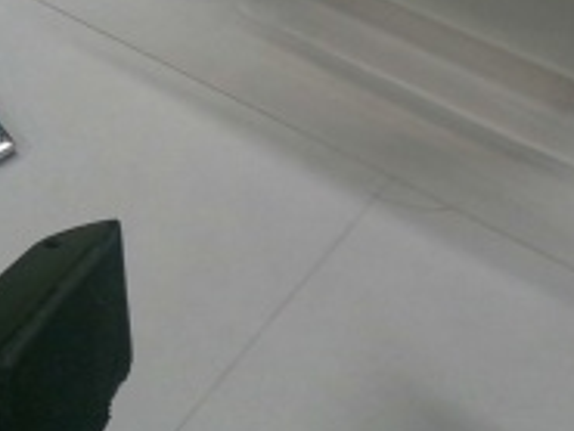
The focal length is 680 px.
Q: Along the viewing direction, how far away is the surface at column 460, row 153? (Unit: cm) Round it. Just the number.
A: 18
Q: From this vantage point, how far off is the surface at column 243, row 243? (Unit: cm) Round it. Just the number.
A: 17
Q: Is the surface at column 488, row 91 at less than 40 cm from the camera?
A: Yes.
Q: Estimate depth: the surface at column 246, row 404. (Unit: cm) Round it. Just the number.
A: 14
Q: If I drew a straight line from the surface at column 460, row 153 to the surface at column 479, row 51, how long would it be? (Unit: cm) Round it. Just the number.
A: 4
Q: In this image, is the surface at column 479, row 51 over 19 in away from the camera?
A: No.
